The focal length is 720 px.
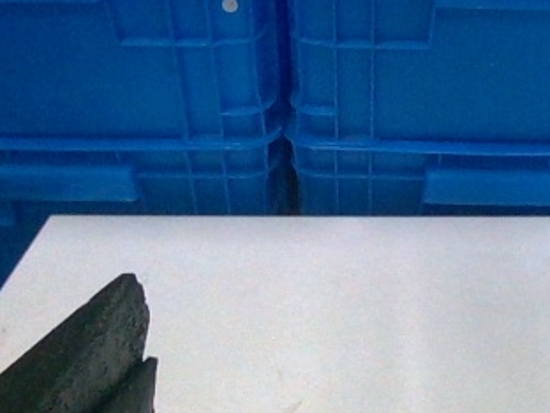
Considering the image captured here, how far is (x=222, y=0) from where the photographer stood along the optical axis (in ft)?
1.538

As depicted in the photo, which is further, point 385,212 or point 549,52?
point 385,212

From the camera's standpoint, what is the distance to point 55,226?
0.556 metres

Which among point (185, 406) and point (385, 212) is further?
point (385, 212)

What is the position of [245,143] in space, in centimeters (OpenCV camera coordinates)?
(-2.0, -4.7, 52.8)

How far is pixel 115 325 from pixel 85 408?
0.010 metres

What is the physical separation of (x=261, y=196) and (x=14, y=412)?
1.590 ft

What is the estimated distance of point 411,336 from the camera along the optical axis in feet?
1.442

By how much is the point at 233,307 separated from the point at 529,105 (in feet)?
0.812

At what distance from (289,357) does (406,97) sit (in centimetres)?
19.6

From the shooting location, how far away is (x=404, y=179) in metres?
0.535

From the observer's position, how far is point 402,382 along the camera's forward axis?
41.2 centimetres

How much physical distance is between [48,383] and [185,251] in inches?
17.37

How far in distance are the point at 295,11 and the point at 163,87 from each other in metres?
0.109

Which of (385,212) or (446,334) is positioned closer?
(446,334)

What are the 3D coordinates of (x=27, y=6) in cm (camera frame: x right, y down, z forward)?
(-16.1, -13.3, 48.5)

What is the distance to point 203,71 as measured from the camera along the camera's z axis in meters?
0.502

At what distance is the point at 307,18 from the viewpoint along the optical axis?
0.474 metres

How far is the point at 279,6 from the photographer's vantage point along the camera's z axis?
505 millimetres

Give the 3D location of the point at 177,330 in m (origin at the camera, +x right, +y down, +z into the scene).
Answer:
(-0.058, 0.075, 0.462)

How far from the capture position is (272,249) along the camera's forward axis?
0.515 meters
